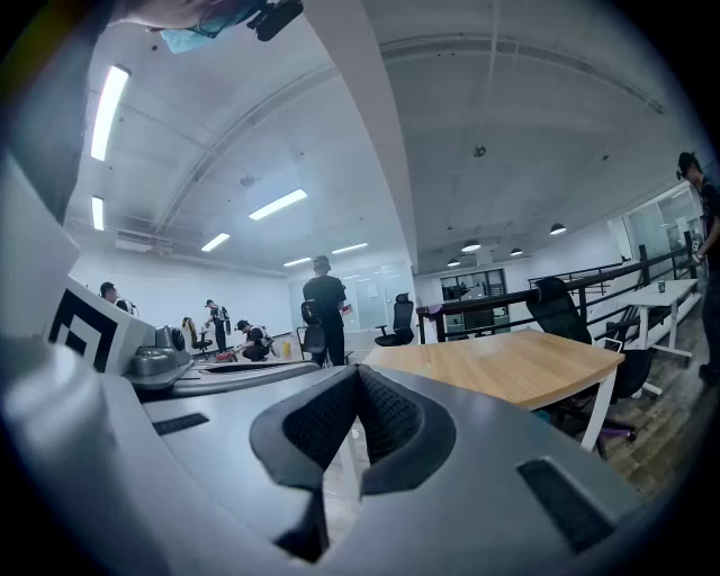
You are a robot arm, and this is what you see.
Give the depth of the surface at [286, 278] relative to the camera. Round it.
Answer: about 6.7 m
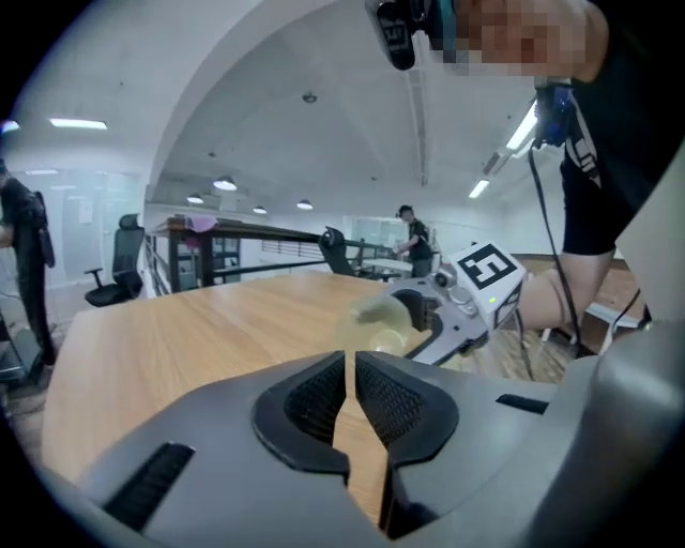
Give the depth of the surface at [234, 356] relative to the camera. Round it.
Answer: about 0.2 m
